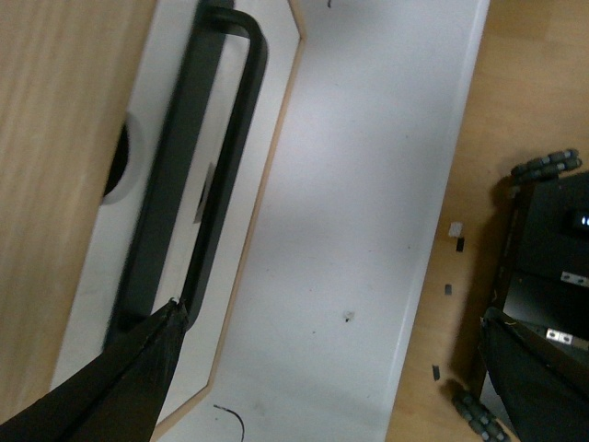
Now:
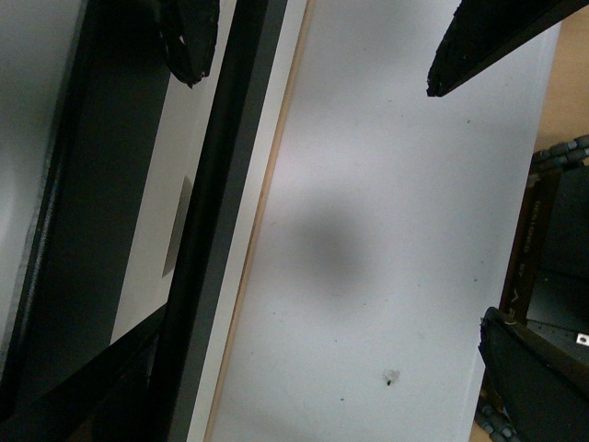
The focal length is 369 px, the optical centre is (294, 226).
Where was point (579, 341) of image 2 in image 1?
[548, 336]
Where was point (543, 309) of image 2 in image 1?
[517, 306]
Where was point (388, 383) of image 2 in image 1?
[347, 320]
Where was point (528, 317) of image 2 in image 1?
[505, 312]
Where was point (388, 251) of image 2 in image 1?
[349, 227]
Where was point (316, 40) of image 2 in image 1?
[302, 77]
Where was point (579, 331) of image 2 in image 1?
[549, 327]
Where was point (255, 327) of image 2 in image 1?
[253, 280]
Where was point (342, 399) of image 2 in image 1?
[314, 332]
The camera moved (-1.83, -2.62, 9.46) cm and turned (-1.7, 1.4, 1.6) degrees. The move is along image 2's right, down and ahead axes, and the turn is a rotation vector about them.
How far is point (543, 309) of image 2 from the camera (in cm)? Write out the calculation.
In image 1: (517, 306)
Lens distortion: small
Without the rotation = (517, 306) rotated by (1.7, -1.4, -1.6) degrees = (506, 288)
Disparity in x = 506 - 543 = -37 px
Pixels from centre = 506 - 294 = 212 px
Depth = (focal length * move right - pixels from centre * move ahead) / disparity = (369 * (-1.83) - 212 * 9.46) / (-37) = (-675.27 - 2005.52) / (-37) = -2680.79 / (-37) = 72.5 cm
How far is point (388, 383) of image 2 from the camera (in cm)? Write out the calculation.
In image 1: (347, 320)
Lens distortion: small
Without the rotation = (347, 320) rotated by (1.7, -1.4, -1.6) degrees = (340, 307)
Disparity in y = 307 - 383 = -76 px
Pixels from centre = 307 - 226 = 81 px
Depth = (focal length * move down - pixels from centre * move ahead) / disparity = (369 * (-2.62) - 81 * 9.46) / (-76) = (-966.78 - 766.26) / (-76) = -1733.04 / (-76) = 22.8 cm
